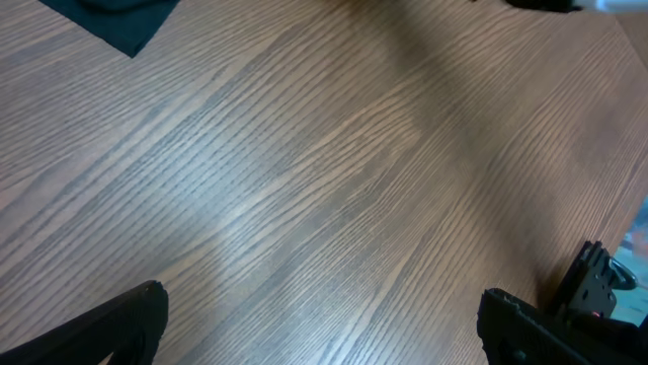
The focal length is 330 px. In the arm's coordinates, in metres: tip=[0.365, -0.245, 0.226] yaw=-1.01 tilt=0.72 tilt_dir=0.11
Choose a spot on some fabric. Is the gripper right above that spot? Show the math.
Fabric: pixel (125, 21)
Going straight down, the gripper lands at: (233, 259)
Offset right in the picture: about -0.112 m
Offset up in the picture: about 0.217 m
Picture right, in the arm's axes = (cos(yaw), sin(yaw)) = (cos(-1.01), sin(-1.01)) = (0.532, -0.847)
Picture up, in the arm's axes = (-sin(yaw), cos(yaw)) = (0.847, 0.532)
Move = offset right * picture right + offset up * picture up = -0.112 * (0.532, -0.847) + 0.217 * (0.847, 0.532) = (0.124, 0.210) m
Target = tip + move = (0.365, -0.245) + (0.124, 0.210) = (0.489, -0.035) m
Distance to move = sqrt(0.124^2 + 0.210^2) = 0.244 m
Lined up (within 0.02 m)? 0.244 >= 0.02, so no
